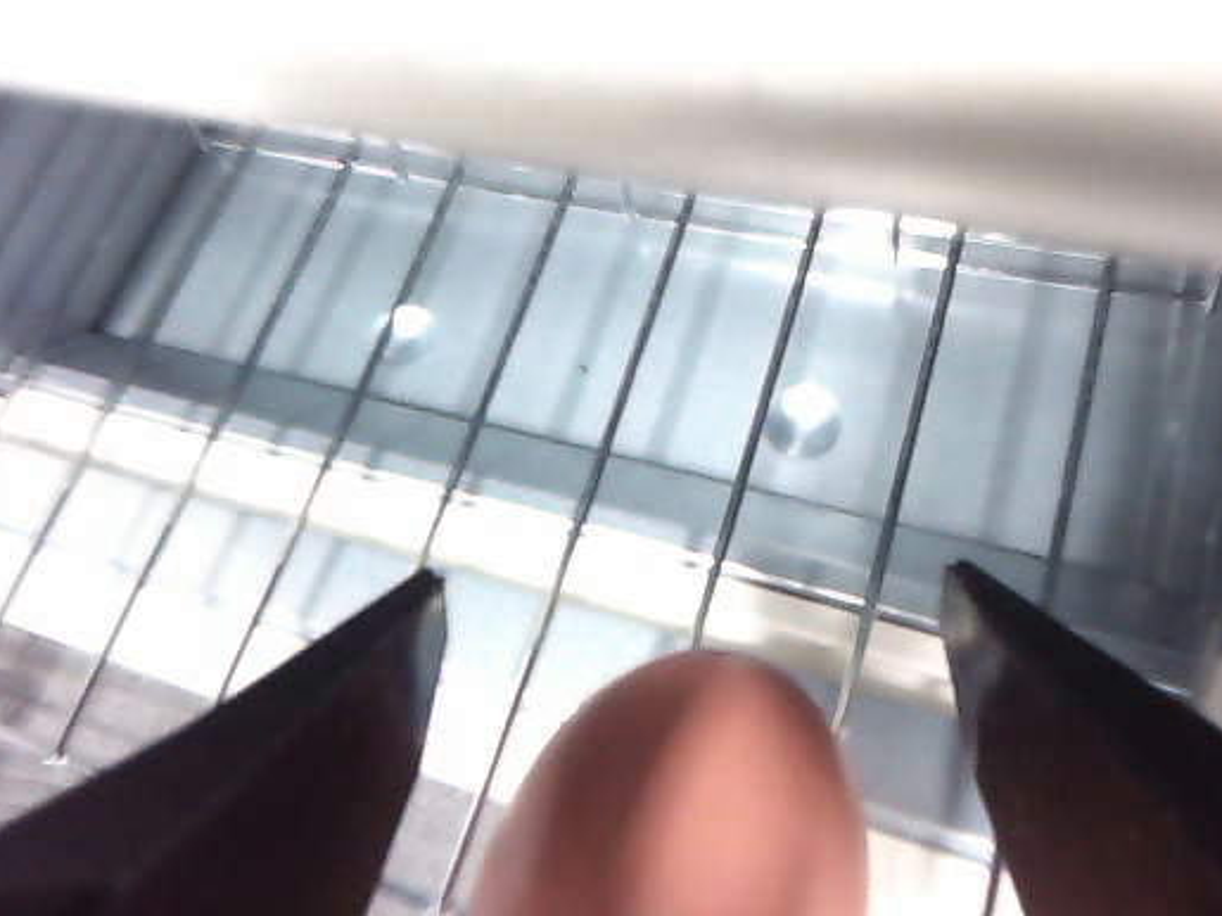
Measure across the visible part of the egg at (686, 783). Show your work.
Physical span ≈ 4.3 cm
Edges: (520, 783), (850, 783)
Span in pixels = 850 − 520 = 330 px
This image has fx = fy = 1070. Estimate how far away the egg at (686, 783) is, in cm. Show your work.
Depth = focal length × physical span ÷ span in pixels = 1070 × 4.3 ÷ 330 = 13.9 cm
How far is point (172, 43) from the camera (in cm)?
7.2
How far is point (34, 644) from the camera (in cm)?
26.7
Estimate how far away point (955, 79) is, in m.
0.056
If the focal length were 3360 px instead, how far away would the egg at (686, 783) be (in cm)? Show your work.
Depth = focal length × physical span ÷ span in pixels = 3360 × 4.3 ÷ 330 = 43.8 cm
